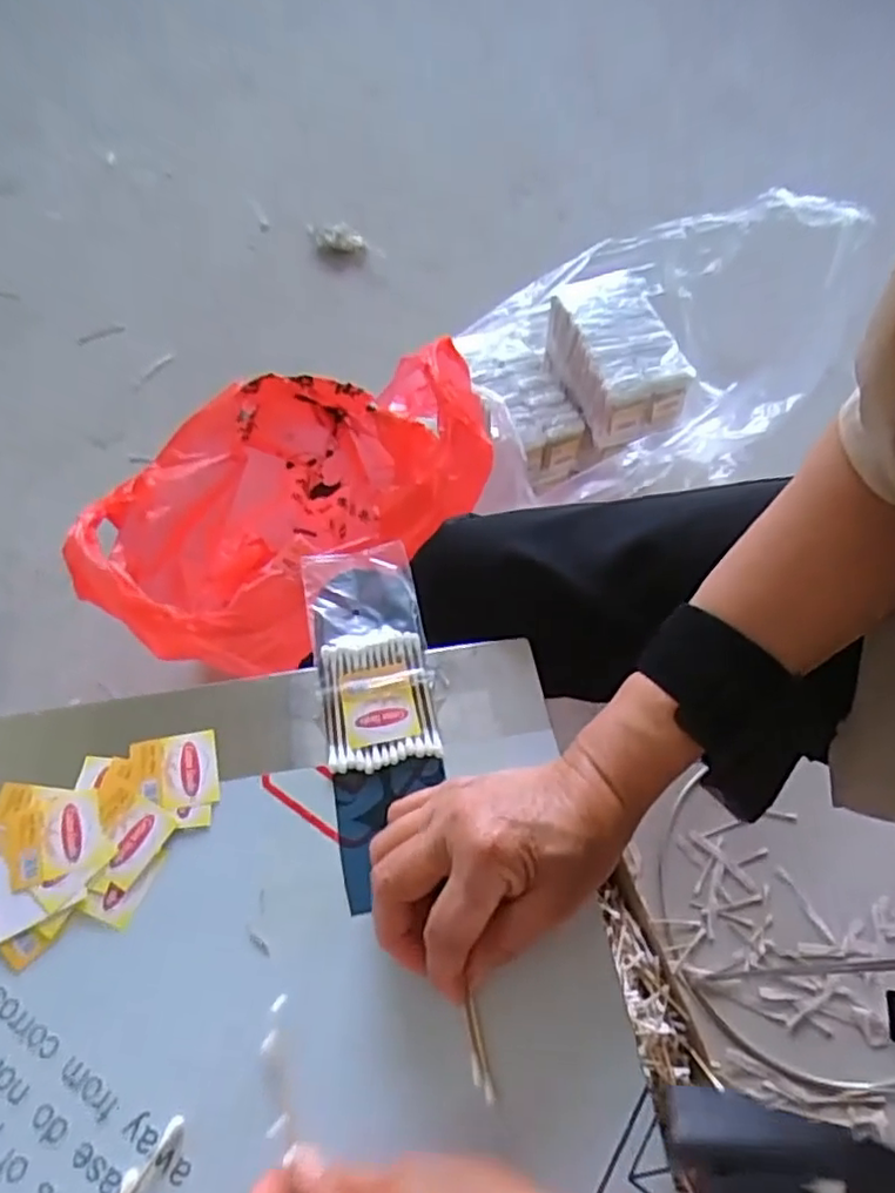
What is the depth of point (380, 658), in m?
0.417
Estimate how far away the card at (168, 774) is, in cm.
38.3
